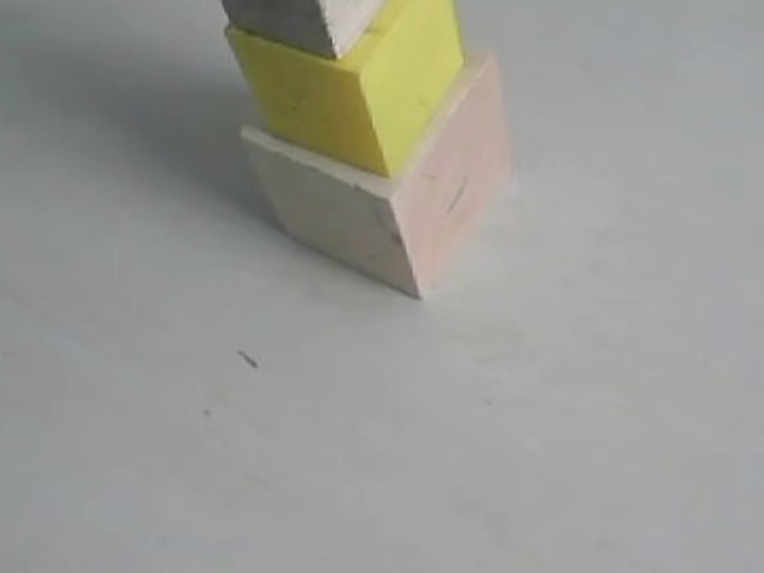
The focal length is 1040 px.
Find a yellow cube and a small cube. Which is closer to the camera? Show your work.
Yellow cube: at (360, 108), depth ≈ 37.8 cm
Small cube: at (392, 229), depth ≈ 42.9 cm
Comparison: 37.8 < 42.9
Closer: yellow cube
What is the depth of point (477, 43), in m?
0.532
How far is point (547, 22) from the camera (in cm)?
52.7
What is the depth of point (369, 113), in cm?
37.8
